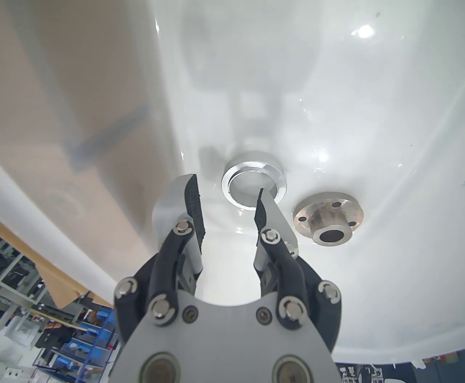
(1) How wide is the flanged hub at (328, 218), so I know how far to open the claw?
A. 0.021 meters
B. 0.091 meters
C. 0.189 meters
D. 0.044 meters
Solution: D. 0.044 meters
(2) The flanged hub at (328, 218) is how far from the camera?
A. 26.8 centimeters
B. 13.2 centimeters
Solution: B. 13.2 centimeters
